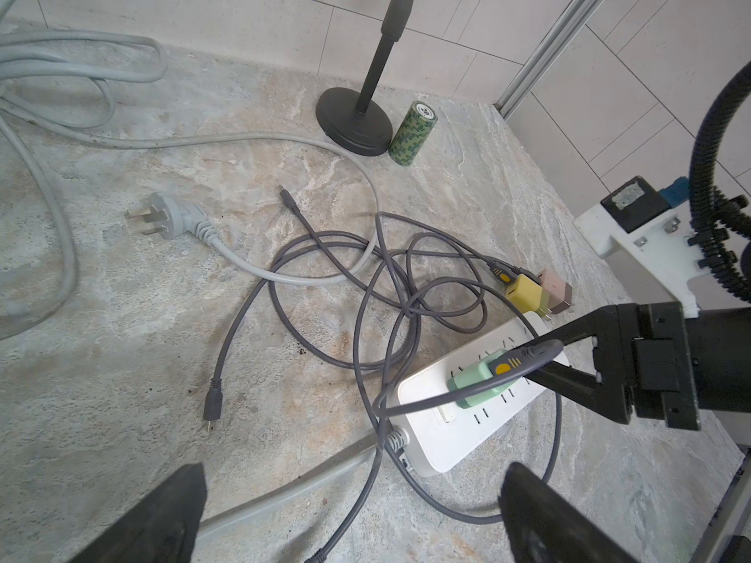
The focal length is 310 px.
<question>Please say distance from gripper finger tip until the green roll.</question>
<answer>0.407 m</answer>
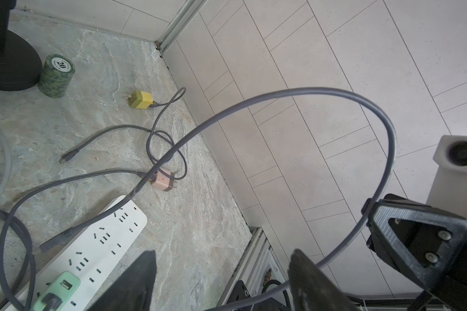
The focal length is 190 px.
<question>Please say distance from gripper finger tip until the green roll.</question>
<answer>0.388 m</answer>
